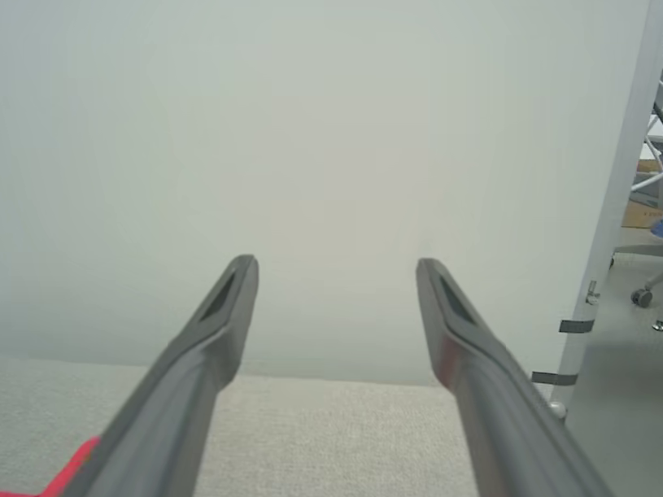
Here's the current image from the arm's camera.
more distant: pixel (335, 377) or pixel (23, 370) = pixel (335, 377)
closest to lens, pixel (197, 274) or pixel (151, 41) = pixel (151, 41)
pixel (23, 370) ↔ pixel (442, 172) distance (centimetres) = 57.0
point-to-point distance pixel (110, 472)–pixel (556, 73) (centimetres) = 55.1
pixel (335, 377) distance from pixel (197, 274) (centimetres) = 27.9
pixel (556, 73) z distance from camera (centimetres) = 45.7
depth to pixel (442, 172) (centimetres) = 51.8
estimated depth of pixel (110, 472) (centimetres) = 5.5
